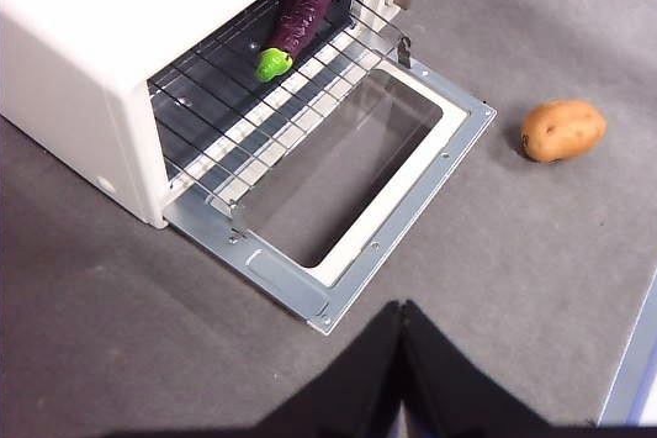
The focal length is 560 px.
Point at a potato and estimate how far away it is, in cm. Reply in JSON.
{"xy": [561, 128], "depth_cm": 57.4}
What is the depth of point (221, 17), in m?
0.335
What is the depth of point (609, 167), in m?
0.633
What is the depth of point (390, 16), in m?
0.611
